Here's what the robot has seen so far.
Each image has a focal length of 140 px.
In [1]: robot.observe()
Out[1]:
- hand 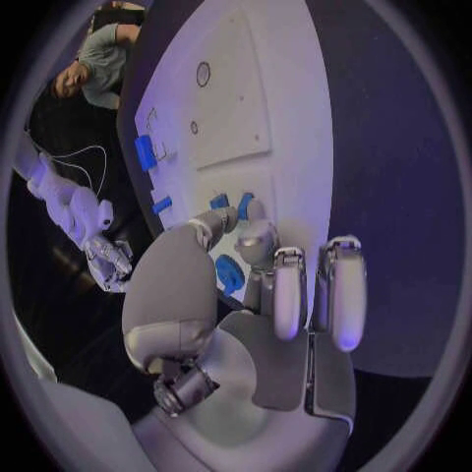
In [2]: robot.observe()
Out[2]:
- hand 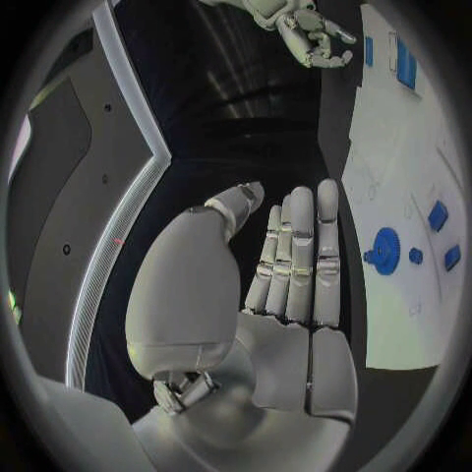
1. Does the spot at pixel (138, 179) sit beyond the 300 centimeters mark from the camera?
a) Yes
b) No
b)
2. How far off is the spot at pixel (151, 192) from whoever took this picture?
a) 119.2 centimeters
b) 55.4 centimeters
a)
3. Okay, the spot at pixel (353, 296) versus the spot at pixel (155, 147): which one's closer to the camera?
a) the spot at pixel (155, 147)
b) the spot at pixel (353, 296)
b)
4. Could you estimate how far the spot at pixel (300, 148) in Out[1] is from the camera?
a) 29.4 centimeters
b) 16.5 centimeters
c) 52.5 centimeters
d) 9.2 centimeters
d)
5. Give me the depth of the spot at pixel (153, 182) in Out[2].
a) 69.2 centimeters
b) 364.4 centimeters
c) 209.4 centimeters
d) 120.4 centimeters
d)
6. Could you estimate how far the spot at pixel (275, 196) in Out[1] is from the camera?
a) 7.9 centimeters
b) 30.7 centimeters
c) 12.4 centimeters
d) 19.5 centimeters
c)
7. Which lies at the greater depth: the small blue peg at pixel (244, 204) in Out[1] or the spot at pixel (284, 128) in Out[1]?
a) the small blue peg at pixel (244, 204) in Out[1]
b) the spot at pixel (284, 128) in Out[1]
a)
